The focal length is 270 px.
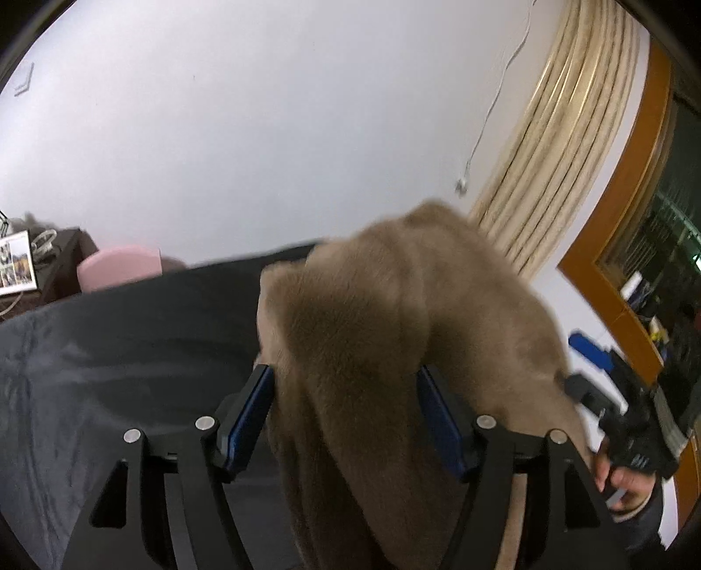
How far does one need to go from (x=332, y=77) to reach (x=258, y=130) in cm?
26.1

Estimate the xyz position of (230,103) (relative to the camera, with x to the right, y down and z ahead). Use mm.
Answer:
(-303, -518, 524)

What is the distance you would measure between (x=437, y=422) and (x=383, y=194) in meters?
0.96

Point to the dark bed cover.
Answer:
(110, 351)

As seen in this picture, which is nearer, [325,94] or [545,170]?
[325,94]

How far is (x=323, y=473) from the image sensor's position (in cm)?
9.0

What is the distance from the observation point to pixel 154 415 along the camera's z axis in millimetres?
186

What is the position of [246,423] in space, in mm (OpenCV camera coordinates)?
(-32, 40, 76)

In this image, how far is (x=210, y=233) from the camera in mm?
782

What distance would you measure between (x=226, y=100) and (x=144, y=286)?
561mm

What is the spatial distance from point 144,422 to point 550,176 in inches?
46.31

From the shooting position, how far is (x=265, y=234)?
87.8 cm

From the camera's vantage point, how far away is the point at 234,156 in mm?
644

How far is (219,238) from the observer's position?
2.662ft

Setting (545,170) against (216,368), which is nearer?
(216,368)

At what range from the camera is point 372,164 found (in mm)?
828

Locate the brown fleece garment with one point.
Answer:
[394, 333]

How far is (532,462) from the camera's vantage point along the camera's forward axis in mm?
56

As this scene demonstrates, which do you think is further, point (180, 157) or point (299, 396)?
point (180, 157)
